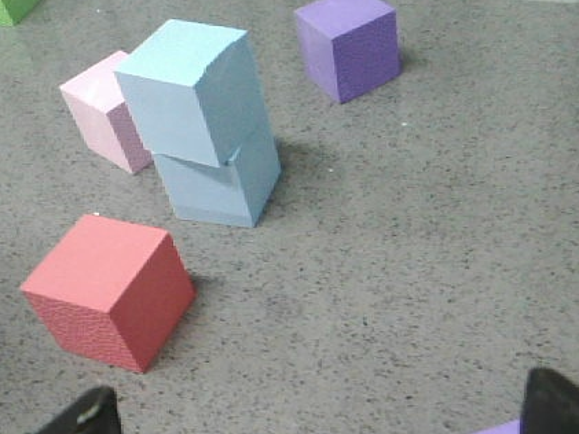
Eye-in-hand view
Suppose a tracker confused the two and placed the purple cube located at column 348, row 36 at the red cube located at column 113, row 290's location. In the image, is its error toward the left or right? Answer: left
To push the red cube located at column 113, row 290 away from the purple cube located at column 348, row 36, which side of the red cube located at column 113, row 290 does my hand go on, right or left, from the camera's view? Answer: right
